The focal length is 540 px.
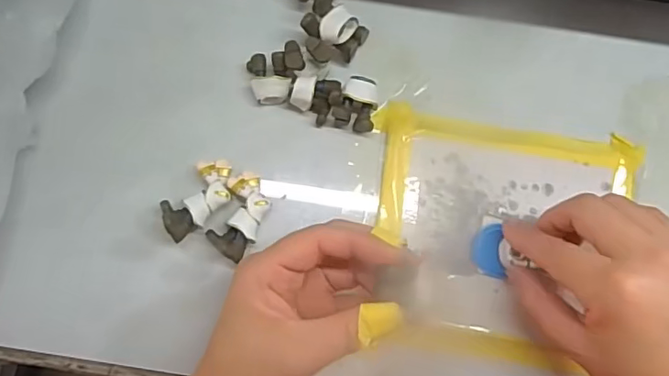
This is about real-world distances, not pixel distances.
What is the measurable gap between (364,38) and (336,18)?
0.111ft

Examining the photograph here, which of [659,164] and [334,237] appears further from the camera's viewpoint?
[659,164]

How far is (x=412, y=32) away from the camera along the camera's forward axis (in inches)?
13.25

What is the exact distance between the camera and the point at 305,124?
0.325m

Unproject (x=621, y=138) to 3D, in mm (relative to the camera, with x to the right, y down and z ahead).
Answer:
(177, -30, 330)

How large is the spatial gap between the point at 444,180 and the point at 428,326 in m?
0.085

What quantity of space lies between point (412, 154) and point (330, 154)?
4.9 cm

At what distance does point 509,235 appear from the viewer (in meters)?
0.295

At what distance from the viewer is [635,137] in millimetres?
331

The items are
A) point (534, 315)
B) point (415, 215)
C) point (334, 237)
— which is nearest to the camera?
point (334, 237)

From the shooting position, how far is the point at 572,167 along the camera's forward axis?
322 mm

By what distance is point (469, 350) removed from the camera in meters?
0.305

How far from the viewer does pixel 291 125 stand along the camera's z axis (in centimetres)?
32.4

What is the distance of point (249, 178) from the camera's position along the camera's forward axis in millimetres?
311

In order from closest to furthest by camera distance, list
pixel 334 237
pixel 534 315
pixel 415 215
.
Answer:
pixel 334 237 < pixel 534 315 < pixel 415 215

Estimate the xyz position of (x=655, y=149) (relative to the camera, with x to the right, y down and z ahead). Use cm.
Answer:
(19.8, -2.4, 33.1)

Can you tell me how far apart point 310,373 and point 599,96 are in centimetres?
24.1

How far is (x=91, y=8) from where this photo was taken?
12.25 inches

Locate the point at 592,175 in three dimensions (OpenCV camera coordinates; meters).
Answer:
(0.155, -0.007, 0.321)

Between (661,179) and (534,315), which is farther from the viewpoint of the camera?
(661,179)

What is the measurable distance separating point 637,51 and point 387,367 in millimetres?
246

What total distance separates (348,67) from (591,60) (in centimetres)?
15.1

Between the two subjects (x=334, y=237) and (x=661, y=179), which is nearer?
(x=334, y=237)
